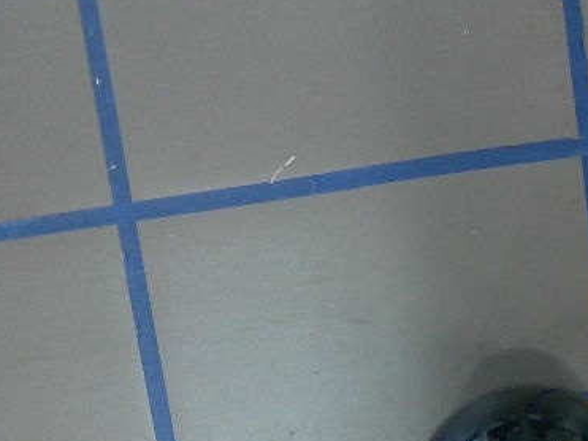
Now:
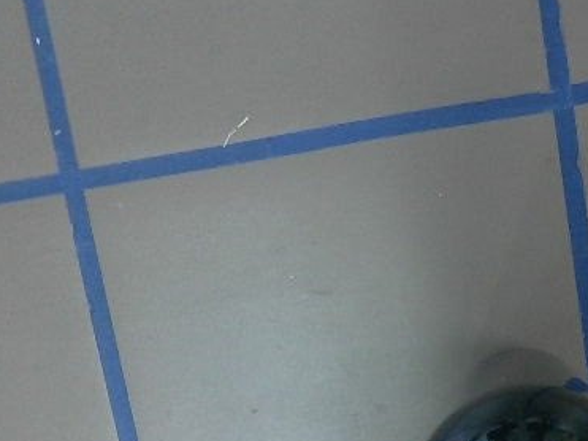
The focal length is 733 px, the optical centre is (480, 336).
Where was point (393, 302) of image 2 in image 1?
[427, 331]
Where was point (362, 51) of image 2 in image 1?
[403, 97]
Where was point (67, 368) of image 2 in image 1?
[113, 390]
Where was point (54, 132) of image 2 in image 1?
[110, 167]
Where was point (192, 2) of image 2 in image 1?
[245, 49]
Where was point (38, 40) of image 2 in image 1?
[98, 81]
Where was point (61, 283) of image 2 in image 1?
[110, 309]
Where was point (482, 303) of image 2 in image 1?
[511, 333]
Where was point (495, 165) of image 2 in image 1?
[525, 205]
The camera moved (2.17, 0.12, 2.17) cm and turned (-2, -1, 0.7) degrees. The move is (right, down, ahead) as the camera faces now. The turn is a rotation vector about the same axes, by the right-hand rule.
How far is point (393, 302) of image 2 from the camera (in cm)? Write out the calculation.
Match in image 1: (427, 331)
Lens distortion: small
Without the rotation = (427, 331) rotated by (2, 1, -0.7) degrees = (440, 306)
Shift in x = 440 - 393 = 47 px
Pixels from centre = 440 - 480 = -40 px
Depth = (focal length * move right - pixels from centre * move ahead) / shift = (733 * 2.17 - (-40) * 2.17) / 47 = (1590.61 - (-86.8)) / 47 = 1677.41 / 47 = 35.7 cm
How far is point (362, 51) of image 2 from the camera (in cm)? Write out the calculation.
Match in image 1: (403, 97)
Lens distortion: small
Without the rotation = (403, 97) rotated by (2, 1, -0.7) degrees = (412, 70)
Shift in x = 412 - 362 = 50 px
Pixels from centre = 412 - 480 = -68 px
Depth = (focal length * move right - pixels from centre * move ahead) / shift = (733 * 2.17 - (-68) * 2.17) / 50 = (1590.61 - (-147.56)) / 50 = 1738.17 / 50 = 34.8 cm
